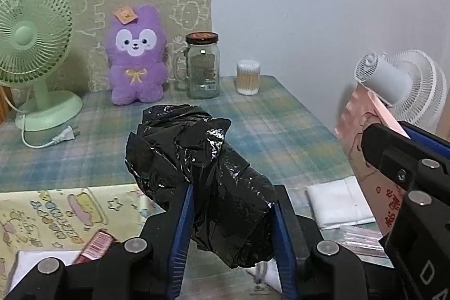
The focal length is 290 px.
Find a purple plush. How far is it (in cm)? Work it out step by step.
Position in the image: (136, 45)
Edge pixels: (132, 21), (143, 102)
Span in pixels = sqrt((143 - 132)**2 + (102 - 21)**2) = 82 px
True span ~ 18.6 cm
Depth = focal length * true span / span in pixels = 290 * 18.6 / 82 = 65.8 cm
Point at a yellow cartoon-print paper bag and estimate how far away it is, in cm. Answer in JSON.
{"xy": [4, 223], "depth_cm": 24.1}
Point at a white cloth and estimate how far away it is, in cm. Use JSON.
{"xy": [337, 202], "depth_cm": 34.8}
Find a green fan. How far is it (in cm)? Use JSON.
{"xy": [20, 28], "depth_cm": 40.1}
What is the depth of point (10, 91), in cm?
63.3
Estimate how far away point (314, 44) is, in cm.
82.1
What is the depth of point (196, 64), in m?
0.642
